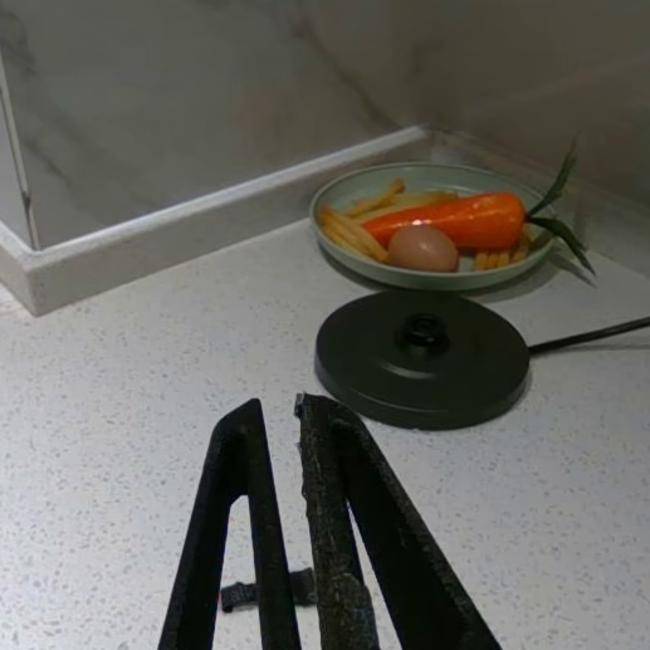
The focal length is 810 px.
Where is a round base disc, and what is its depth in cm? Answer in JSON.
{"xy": [420, 356], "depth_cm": 53.8}
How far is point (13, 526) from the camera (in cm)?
46.5
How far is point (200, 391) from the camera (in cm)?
55.0
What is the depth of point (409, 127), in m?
0.768
